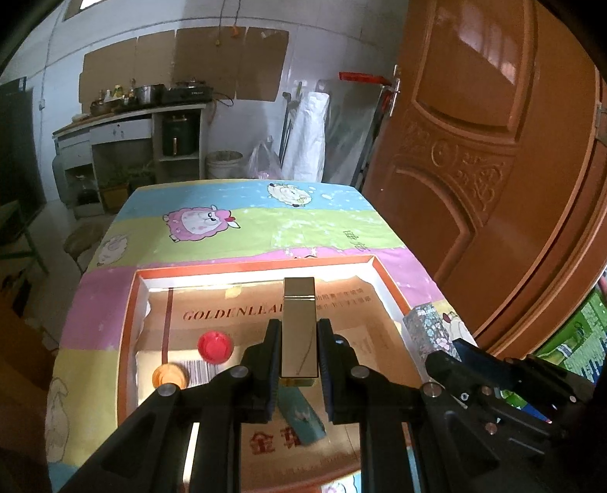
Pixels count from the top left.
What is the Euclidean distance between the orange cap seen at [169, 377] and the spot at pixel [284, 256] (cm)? 21.3 centimetres.
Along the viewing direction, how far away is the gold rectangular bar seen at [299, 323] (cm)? 11.6 centimetres.
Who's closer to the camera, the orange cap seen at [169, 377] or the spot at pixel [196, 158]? The orange cap seen at [169, 377].
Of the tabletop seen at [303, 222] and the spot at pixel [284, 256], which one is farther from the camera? The tabletop seen at [303, 222].
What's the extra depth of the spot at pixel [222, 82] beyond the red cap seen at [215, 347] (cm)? 128.1 centimetres.
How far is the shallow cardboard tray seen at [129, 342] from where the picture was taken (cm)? 16.3 centimetres.
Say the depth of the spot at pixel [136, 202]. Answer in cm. 39.0 centimetres.
